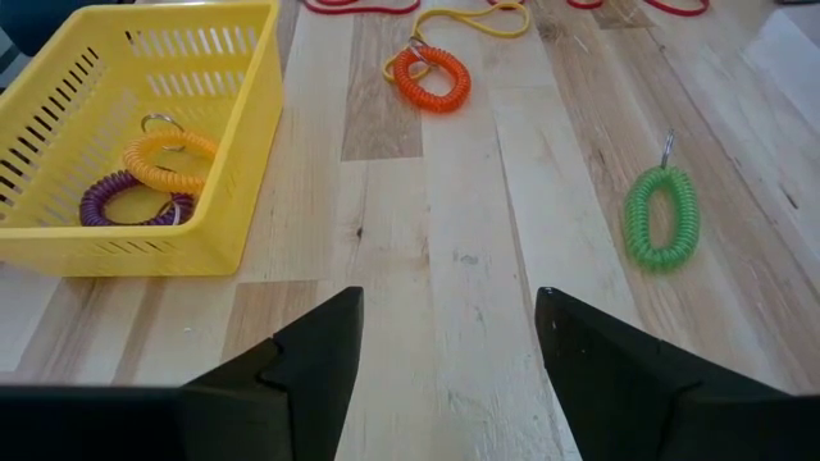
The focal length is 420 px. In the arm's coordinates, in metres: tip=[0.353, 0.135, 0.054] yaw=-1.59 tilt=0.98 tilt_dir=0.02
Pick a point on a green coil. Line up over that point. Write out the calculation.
Green coil: pixel (661, 260)
Going straight down, the gripper lands at: (447, 378)
Offset right in the image ≈ 0.098 m
Offset up in the image ≈ 0.049 m
Image right, in the arm's axes = (cos(yaw), sin(yaw)) = (cos(-1.59), sin(-1.59)) = (-0.019, -1.000)
Image up, in the arm's axes = (-sin(yaw), cos(yaw)) = (1.000, -0.019)
Move = offset right × image right + offset up × image up = 0.098 × (-0.019, -1.000) + 0.049 × (1.000, -0.019) = (0.047, -0.099) m
New position = tip + move = (0.353, 0.135) + (0.047, -0.099) = (0.400, 0.036) m
Distance to move = √(0.047² + (-0.099)²) = 0.110 m
Already lined up (within 0.02 m)? 0.110 ≥ 0.02, so no
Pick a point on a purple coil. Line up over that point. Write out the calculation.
Purple coil: pixel (118, 181)
Going straight down, the gripper lands at: (447, 378)
Offset right in the image ≈ -0.166 m
Offset up in the image ≈ 0.097 m
Image right, in the arm's axes = (cos(yaw), sin(yaw)) = (cos(-1.59), sin(-1.59)) = (-0.019, -1.000)
Image up, in the arm's axes = (-sin(yaw), cos(yaw)) = (1.000, -0.019)
Move = offset right × image right + offset up × image up = -0.166 × (-0.019, -1.000) + 0.097 × (1.000, -0.019) = (0.100, 0.164) m
New position = tip + move = (0.353, 0.135) + (0.100, 0.164) = (0.453, 0.299) m
Distance to move = √(0.100² + 0.164²) = 0.192 m
Already lined up (within 0.02 m)? 0.192 ≥ 0.02, so no
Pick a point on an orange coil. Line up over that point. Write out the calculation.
Orange coil: pixel (437, 103)
Going straight down, the gripper lands at: (447, 378)
Offset right in the image ≈ 0.002 m
Offset up in the image ≈ 0.158 m
Image right, in the arm's axes = (cos(yaw), sin(yaw)) = (cos(-1.59), sin(-1.59)) = (-0.019, -1.000)
Image up, in the arm's axes = (-sin(yaw), cos(yaw)) = (1.000, -0.019)
Move = offset right × image right + offset up × image up = 0.002 × (-0.019, -1.000) + 0.158 × (1.000, -0.019) = (0.158, -0.005) m
New position = tip + move = (0.353, 0.135) + (0.158, -0.005) = (0.511, 0.130) m
Distance to move = √(0.158² + (-0.005)²) = 0.158 m
Already lined up (within 0.02 m)? 0.158 ≥ 0.02, so no
